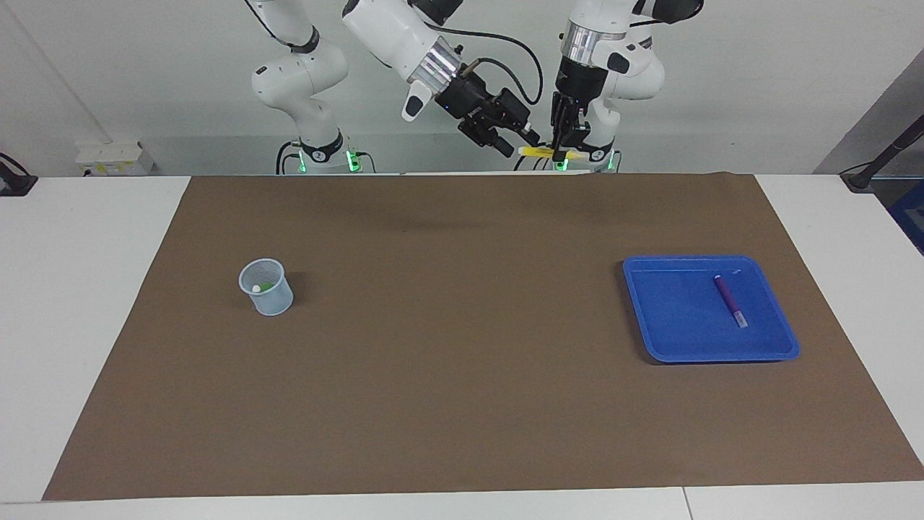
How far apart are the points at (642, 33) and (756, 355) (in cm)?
77.6
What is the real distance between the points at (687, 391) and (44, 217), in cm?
157.9
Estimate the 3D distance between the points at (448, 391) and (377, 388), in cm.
14.4
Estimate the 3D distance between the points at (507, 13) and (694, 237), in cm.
97.0
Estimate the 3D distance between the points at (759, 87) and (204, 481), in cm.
221.8
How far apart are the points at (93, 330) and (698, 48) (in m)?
2.033
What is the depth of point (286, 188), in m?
1.206
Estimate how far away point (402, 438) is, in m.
0.837
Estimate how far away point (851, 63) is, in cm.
172.9
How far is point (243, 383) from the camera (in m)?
0.889
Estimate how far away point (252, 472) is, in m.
0.795
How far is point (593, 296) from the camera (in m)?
1.022
